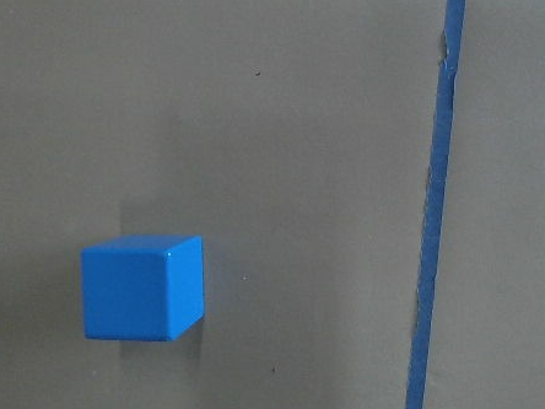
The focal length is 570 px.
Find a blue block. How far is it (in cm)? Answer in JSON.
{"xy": [144, 295], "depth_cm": 27.6}
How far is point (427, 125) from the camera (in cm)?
32.0
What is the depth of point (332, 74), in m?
0.32
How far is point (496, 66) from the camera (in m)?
0.31
